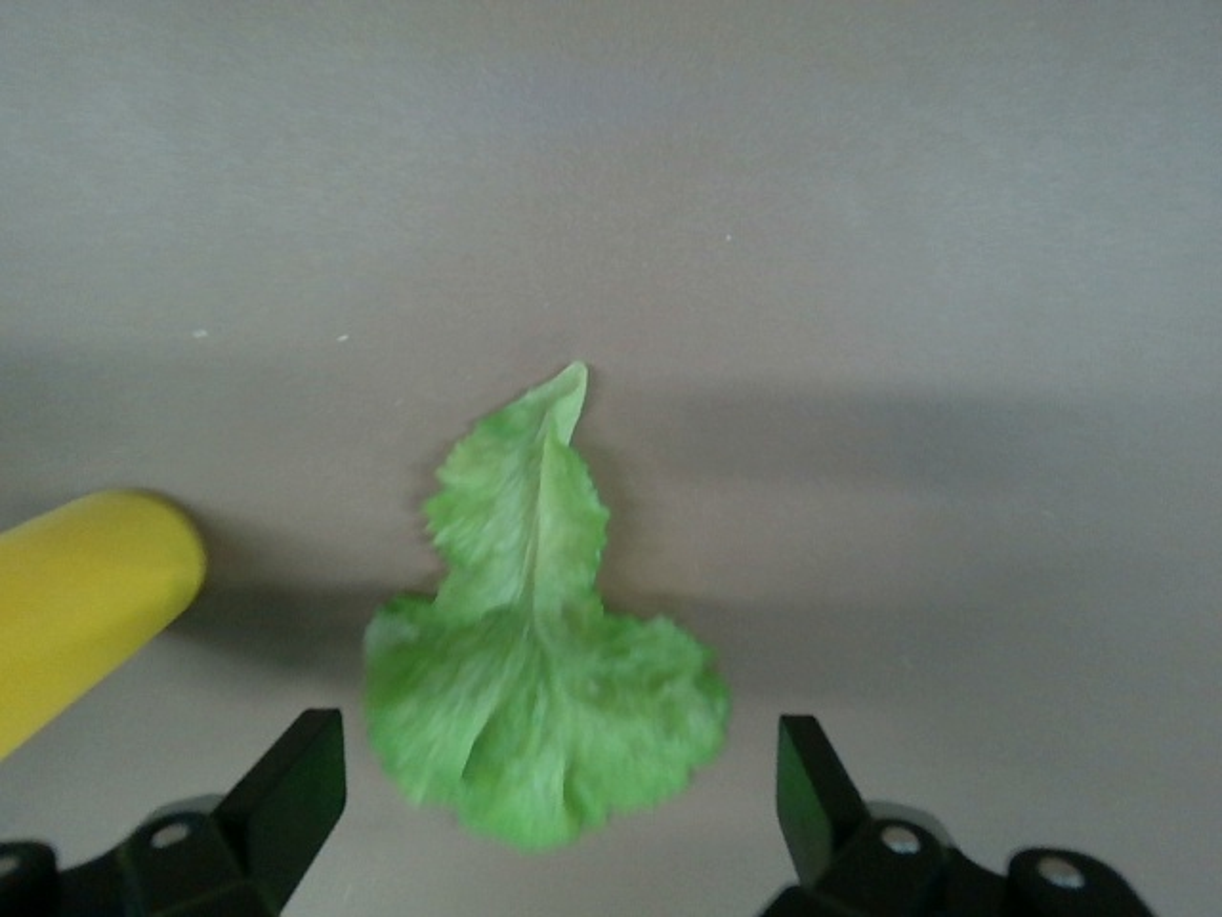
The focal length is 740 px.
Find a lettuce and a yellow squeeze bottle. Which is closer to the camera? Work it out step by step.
Lettuce: pixel (537, 711), depth ≈ 25.2 cm
Yellow squeeze bottle: pixel (100, 572), depth ≈ 19.4 cm
Depths: 19.4 < 25.2
Closer to the camera: yellow squeeze bottle
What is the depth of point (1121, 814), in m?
0.290
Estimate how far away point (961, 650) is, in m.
0.268
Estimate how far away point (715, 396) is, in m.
0.239
